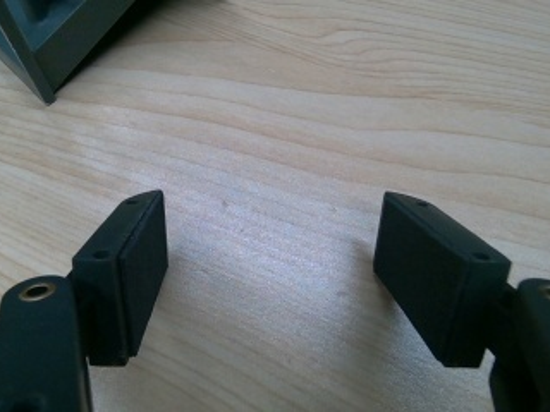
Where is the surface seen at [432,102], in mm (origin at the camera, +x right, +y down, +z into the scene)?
(58, -39, 144)

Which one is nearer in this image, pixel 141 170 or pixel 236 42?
pixel 141 170

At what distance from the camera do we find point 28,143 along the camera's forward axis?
0.120 meters

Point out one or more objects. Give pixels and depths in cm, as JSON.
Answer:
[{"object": "basket", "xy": [43, 38], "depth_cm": 11.8}]

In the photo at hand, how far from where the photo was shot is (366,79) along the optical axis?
14.7 centimetres

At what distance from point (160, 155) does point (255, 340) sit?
0.218 ft

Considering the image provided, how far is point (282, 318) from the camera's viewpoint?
0.327 feet

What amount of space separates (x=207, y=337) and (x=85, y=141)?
7.8 centimetres

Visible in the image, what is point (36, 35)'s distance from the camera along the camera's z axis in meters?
0.119

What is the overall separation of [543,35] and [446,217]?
13.8cm

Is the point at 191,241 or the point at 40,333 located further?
the point at 191,241

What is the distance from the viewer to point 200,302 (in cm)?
9.9

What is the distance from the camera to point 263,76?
5.66 inches

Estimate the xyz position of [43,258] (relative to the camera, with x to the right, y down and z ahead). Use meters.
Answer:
(-0.066, 0.015, 0.101)

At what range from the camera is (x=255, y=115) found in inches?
5.25

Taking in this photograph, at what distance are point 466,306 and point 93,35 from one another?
0.468 ft

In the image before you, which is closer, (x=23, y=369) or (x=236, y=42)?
(x=23, y=369)

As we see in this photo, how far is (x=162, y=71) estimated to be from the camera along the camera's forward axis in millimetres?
141
